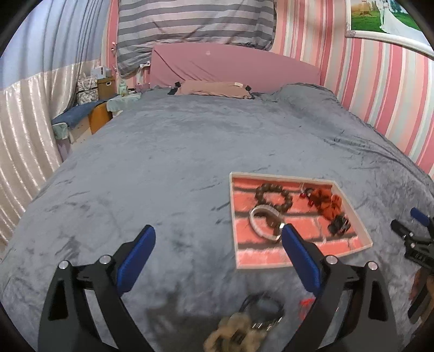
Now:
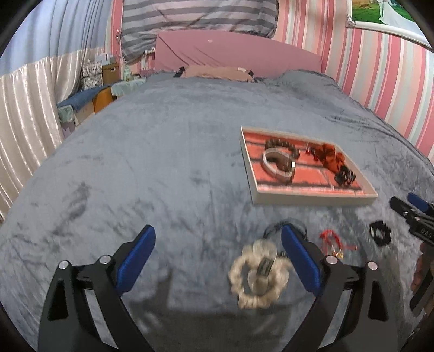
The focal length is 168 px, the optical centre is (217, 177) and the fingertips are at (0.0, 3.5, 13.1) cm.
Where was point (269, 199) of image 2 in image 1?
[251, 270]
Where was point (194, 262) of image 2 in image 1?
[174, 329]
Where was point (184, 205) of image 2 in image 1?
[166, 273]
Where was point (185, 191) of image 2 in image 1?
[167, 257]
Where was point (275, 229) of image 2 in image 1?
[254, 299]
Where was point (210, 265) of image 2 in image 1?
[189, 333]
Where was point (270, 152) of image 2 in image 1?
[259, 208]
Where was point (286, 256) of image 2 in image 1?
[259, 328]
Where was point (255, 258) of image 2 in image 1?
[229, 330]
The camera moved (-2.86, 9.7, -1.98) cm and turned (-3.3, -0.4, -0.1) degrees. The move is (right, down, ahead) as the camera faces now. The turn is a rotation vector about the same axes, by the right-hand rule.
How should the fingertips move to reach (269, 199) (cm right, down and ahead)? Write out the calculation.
Same point in image 1: (251, 270)
Lens distortion: too large to triangulate
Depth ~ 25.5 cm
Right of the camera ~ 8.2 cm
Down from the camera ~ 3.5 cm
From the fingertips = (right, down, depth) - fingertips = (8.2, 3.5, 25.5) - (0.0, 3.5, 13.1) = (8.2, 0.0, 12.4) cm
Would closing now pinch that exact spot? no
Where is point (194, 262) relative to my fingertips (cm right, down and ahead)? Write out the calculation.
Same point in image 1: (174, 329)
Lens distortion: too large to triangulate
Depth ~ 18.7 cm
Right of the camera ~ -2.9 cm
Down from the camera ~ 10.5 cm
From the fingertips = (right, down, depth) - fingertips = (-2.9, 10.5, 18.7) - (0.0, 3.5, 13.1) = (-2.9, 7.0, 5.6) cm
Would closing now pinch that exact spot? no
